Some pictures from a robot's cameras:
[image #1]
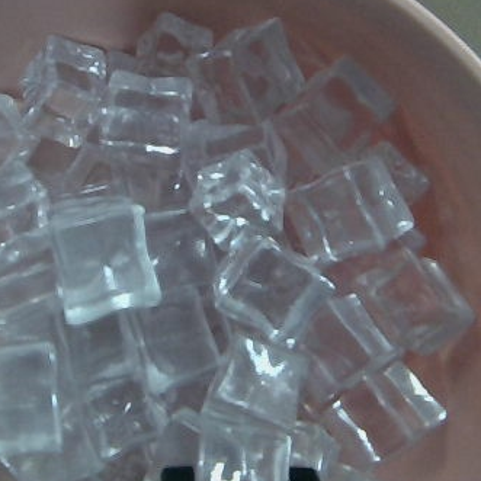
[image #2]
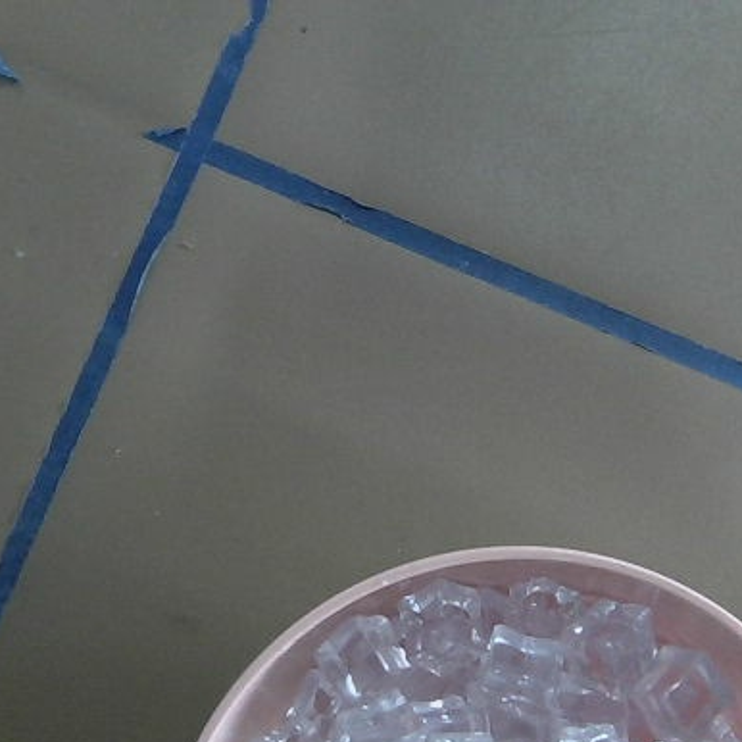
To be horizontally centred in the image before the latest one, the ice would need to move right.
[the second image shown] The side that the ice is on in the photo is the right.
